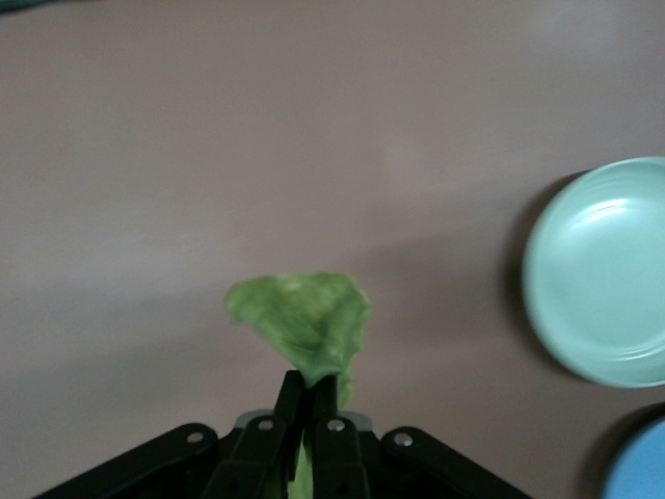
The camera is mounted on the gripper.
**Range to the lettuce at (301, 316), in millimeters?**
Roughly 159 mm.

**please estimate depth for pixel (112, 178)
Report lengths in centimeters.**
Roughly 36.2 cm.

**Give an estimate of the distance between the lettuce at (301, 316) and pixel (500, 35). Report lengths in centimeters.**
Roughly 34.5 cm.

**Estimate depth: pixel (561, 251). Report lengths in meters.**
Roughly 0.360 m.

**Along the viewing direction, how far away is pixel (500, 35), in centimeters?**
Roughly 36.5 cm.

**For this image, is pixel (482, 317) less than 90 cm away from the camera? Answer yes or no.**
Yes.

